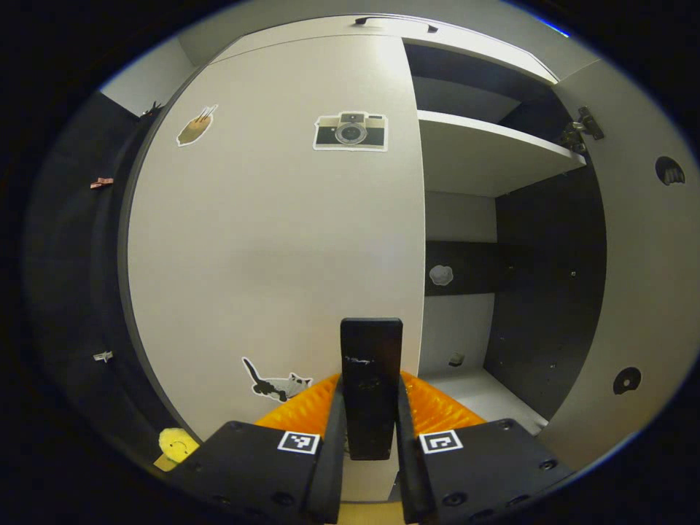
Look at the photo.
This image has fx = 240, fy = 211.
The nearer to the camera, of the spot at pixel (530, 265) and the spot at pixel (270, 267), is the spot at pixel (270, 267).
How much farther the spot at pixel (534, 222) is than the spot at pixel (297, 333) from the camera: 0.148 m.
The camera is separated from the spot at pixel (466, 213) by 0.429 m.
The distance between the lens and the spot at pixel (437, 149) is 0.231 m.
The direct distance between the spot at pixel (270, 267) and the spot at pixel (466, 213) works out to 0.425 m.
